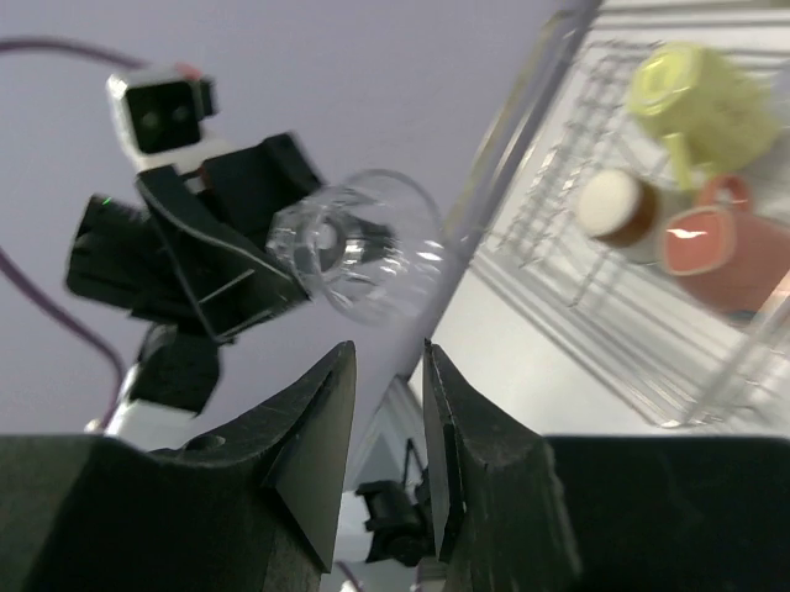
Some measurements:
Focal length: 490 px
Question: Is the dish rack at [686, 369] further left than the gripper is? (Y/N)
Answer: N

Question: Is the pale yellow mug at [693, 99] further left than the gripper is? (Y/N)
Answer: N

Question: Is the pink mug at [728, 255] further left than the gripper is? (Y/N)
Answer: N

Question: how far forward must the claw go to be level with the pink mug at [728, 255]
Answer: 14.0 centimeters

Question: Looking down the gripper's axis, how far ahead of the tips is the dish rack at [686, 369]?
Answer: 15.1 centimeters

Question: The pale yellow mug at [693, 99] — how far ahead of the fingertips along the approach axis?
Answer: 26.5 centimeters

